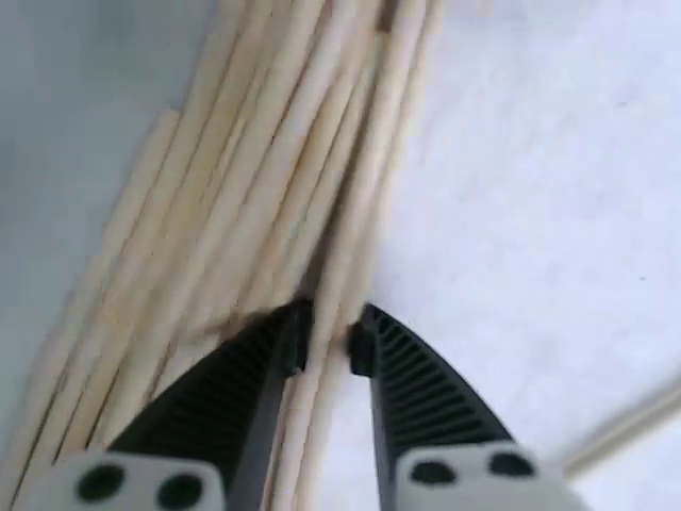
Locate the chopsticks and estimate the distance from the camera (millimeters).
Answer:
(266, 192), 112 millimeters

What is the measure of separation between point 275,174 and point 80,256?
0.05 m

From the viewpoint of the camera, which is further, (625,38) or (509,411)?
(509,411)

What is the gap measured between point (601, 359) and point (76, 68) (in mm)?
140

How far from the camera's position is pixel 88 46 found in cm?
10.1

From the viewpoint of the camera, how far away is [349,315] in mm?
121

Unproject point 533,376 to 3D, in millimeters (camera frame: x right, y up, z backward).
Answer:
(47, -31, -125)

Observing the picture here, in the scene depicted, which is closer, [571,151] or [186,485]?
[186,485]

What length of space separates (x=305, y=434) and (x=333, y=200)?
0.211 ft

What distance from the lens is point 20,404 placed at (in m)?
0.13

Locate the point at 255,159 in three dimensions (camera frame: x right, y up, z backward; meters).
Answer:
(-0.022, 0.022, -0.110)

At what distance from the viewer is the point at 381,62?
0.10 meters

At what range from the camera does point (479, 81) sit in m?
0.10

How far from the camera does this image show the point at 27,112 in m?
0.11

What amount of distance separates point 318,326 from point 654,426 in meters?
0.09

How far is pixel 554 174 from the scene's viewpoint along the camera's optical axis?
106mm

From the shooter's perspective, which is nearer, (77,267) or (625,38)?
(625,38)

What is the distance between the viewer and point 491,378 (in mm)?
126
